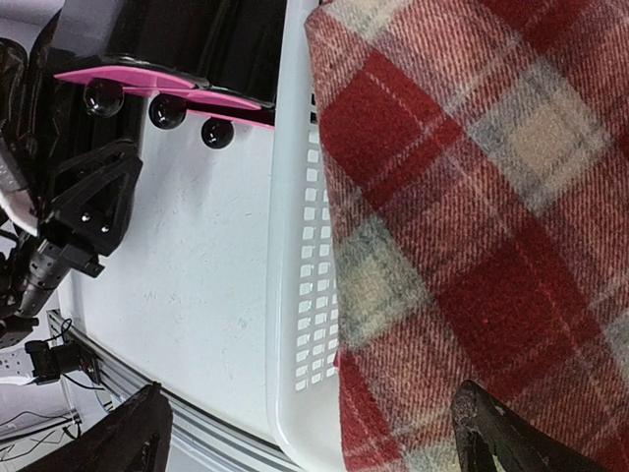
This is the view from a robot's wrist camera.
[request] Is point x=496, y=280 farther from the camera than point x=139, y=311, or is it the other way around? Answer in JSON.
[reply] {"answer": "point x=139, y=311"}
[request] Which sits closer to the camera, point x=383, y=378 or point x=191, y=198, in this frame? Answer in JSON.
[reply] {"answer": "point x=383, y=378"}
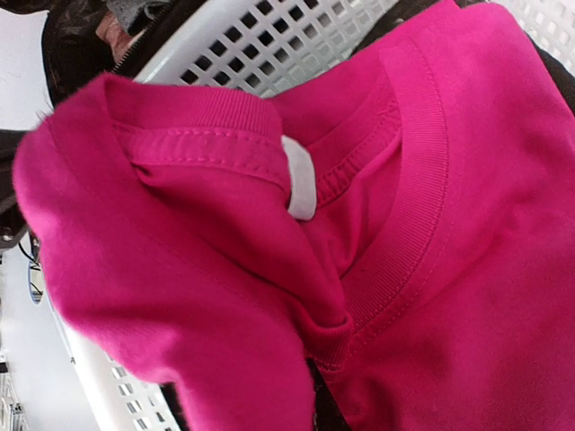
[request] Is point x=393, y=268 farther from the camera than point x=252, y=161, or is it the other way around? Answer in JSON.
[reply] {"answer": "point x=393, y=268"}
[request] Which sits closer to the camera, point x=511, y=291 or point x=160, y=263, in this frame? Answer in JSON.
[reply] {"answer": "point x=160, y=263"}
